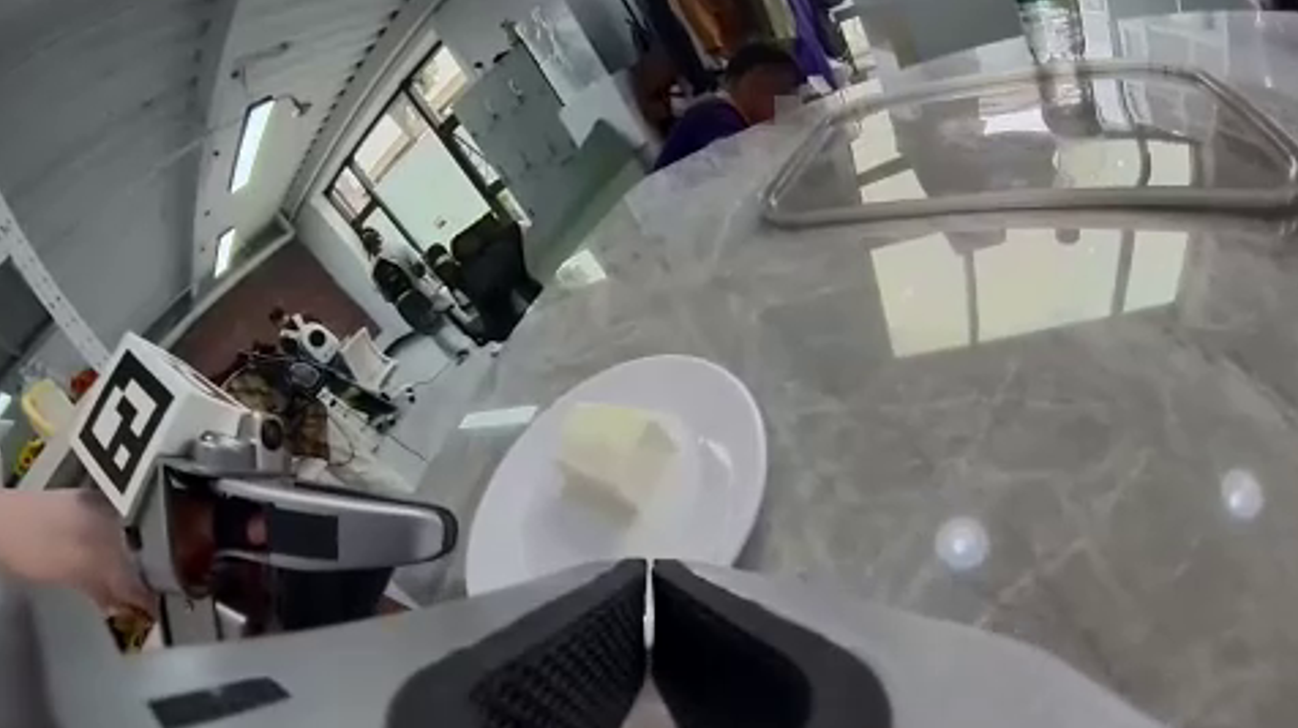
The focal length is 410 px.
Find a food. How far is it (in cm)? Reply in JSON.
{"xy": [617, 451], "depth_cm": 16.7}
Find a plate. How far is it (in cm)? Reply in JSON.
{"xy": [530, 533], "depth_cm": 18.0}
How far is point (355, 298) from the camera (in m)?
5.205
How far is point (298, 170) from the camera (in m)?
3.999
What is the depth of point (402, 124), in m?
3.717
